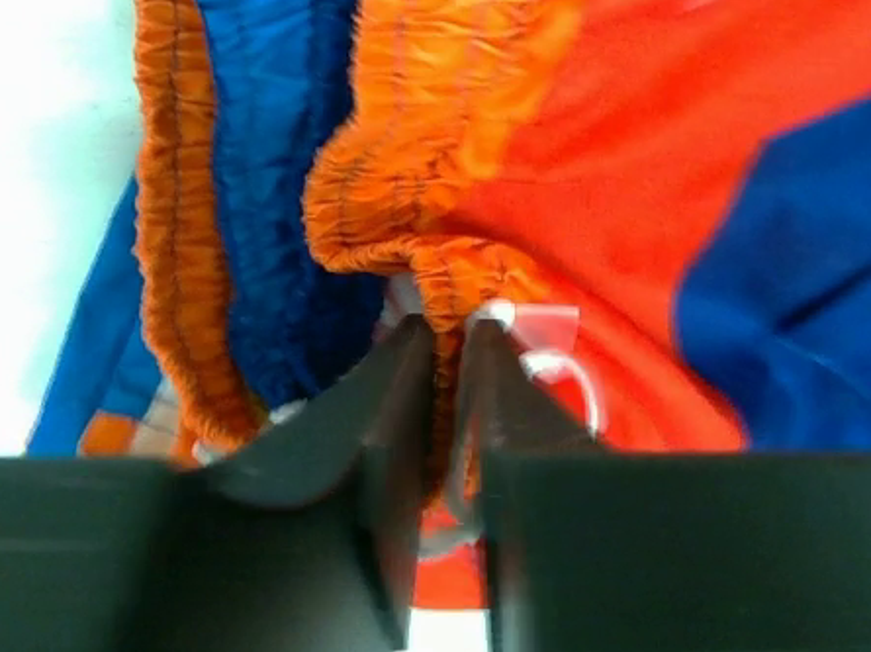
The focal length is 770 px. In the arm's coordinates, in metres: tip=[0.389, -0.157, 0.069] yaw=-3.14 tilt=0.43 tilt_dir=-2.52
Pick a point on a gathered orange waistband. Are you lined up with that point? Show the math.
Gathered orange waistband: pixel (439, 28)
Going straight down, the gripper lands at: (452, 334)
Offset right in the picture ≈ 0.004 m
Offset up in the picture ≈ 0.055 m
Picture right, in the arm's axes = (cos(yaw), sin(yaw)) = (cos(-3.14), sin(-3.14)) = (-1.000, -0.002)
Picture up, in the arm's axes = (-sin(yaw), cos(yaw)) = (0.002, -1.000)
Move = offset right × picture right + offset up × picture up = 0.004 × (-1.000, -0.002) + 0.055 × (0.002, -1.000) = (-0.004, -0.055) m
New position = tip + move = (0.389, -0.157) + (-0.004, -0.055) = (0.385, -0.212) m
Length of the move = √((-0.004)² + (-0.055)²) = 0.055 m
Lined up (within 0.02 m)? 0.055 ≥ 0.02, so no
